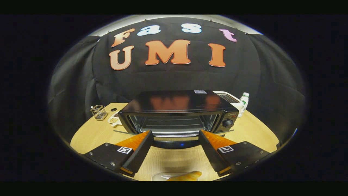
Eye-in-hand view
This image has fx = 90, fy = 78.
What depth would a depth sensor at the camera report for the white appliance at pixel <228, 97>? 44 centimetres
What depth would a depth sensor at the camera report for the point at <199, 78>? 84 centimetres
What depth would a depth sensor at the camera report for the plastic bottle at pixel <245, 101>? 39 centimetres
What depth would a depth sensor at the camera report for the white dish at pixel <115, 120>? 46 centimetres
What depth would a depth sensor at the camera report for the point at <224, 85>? 84 centimetres
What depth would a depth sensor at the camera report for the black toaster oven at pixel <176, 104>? 27 centimetres
